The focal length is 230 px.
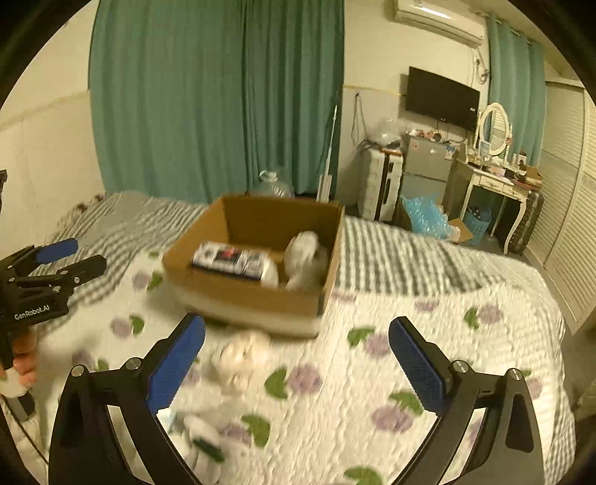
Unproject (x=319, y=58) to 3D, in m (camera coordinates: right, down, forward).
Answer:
(0.202, -1.704, 1.510)

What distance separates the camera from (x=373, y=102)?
5.284 ft

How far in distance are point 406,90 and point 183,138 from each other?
1.78 meters

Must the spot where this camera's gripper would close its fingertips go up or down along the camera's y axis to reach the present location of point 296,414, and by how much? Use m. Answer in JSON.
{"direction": "down", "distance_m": 0.157}

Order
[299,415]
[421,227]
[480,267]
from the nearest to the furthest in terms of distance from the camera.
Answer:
[299,415] → [480,267] → [421,227]

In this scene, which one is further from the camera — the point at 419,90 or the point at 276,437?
the point at 419,90

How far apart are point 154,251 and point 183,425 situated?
1.136 ft

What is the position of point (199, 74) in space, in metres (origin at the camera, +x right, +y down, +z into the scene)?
(-0.655, -1.198, 1.123)

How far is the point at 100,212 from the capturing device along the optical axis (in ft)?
1.97

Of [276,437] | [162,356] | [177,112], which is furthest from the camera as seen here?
[177,112]

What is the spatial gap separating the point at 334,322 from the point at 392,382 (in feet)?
0.41

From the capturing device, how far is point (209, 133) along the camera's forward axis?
1459 millimetres

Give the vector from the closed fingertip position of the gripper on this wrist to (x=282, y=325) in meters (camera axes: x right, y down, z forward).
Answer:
(-0.019, 0.058, 0.151)

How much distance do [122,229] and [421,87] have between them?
7.143ft

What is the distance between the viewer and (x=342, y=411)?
224 millimetres

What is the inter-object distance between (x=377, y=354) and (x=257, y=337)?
166 mm

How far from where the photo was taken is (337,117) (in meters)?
1.79

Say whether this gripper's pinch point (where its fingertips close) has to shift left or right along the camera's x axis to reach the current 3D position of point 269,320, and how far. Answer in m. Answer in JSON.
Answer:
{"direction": "left", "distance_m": 0.035}

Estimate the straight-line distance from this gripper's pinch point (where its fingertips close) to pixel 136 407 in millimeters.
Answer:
99

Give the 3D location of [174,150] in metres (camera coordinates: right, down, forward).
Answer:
(-0.739, -0.608, 1.164)

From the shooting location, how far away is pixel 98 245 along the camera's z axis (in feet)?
1.20

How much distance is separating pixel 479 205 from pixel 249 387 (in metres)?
2.36

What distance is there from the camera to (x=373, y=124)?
5.637 feet

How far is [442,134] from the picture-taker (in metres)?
1.57

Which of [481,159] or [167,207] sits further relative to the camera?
[481,159]

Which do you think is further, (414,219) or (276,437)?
(414,219)

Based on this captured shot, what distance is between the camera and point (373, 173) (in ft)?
5.22
